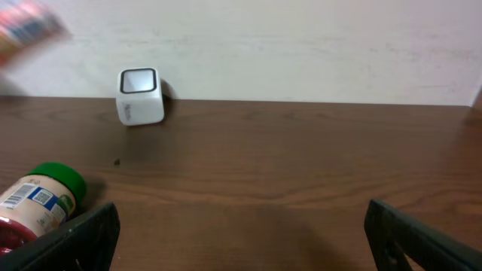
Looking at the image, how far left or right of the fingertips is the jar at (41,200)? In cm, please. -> 19.9 centimeters left
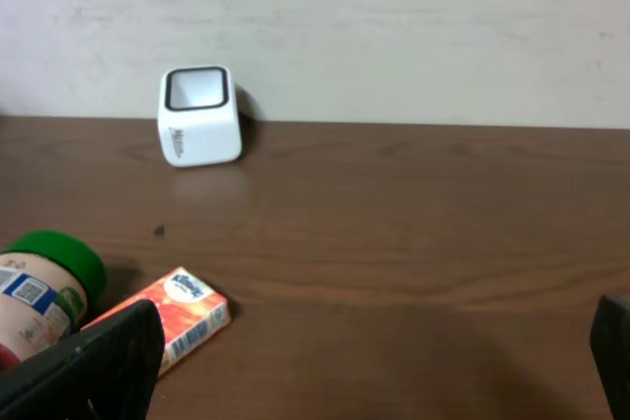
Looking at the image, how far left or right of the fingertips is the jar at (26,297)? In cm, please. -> 19.9 centimeters left
